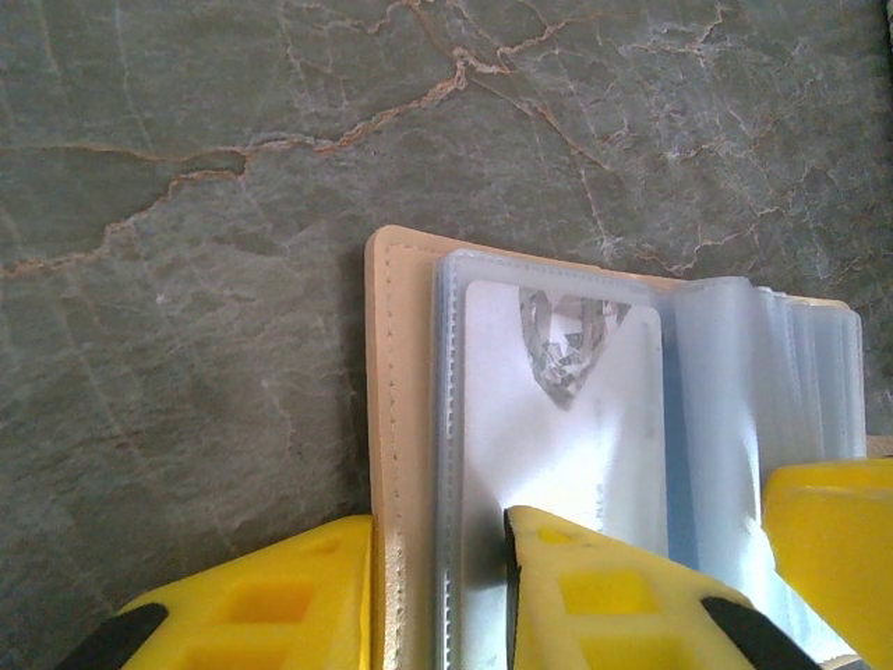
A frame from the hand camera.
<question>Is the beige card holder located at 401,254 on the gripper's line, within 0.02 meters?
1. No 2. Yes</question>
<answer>1</answer>
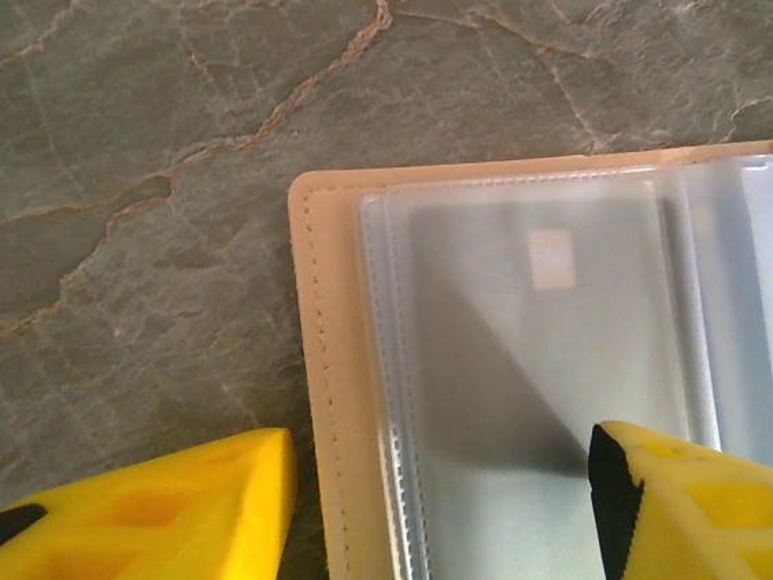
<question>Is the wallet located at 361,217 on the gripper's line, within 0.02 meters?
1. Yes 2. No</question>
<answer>2</answer>
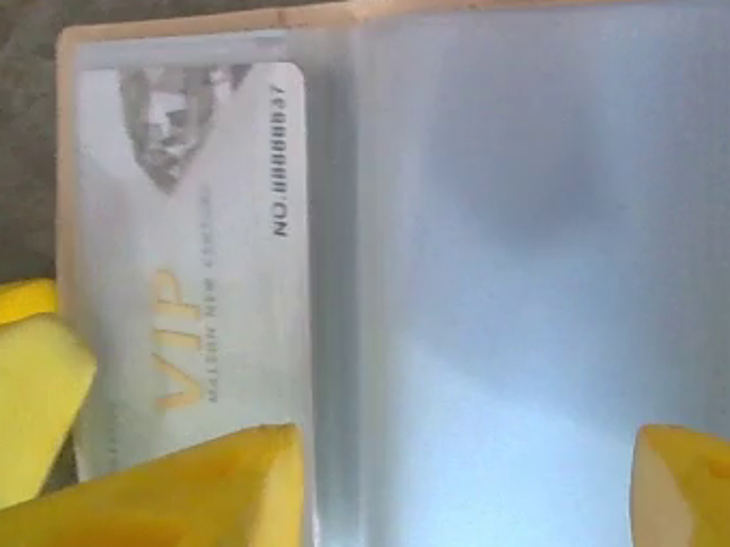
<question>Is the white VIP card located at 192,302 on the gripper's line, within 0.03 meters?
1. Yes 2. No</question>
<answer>2</answer>
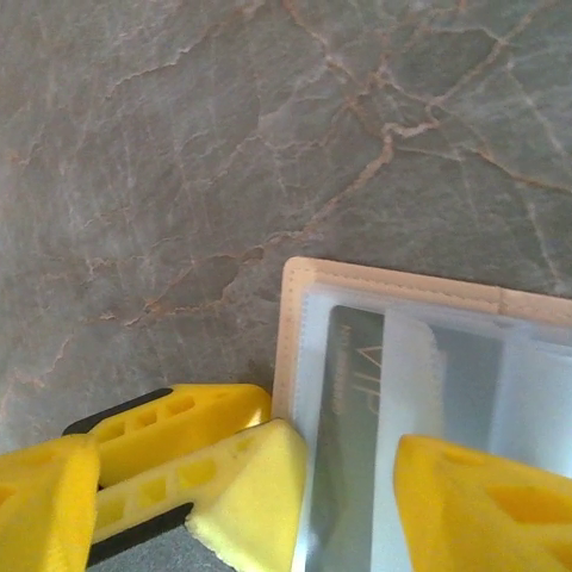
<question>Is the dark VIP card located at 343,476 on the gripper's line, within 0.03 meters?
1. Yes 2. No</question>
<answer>2</answer>
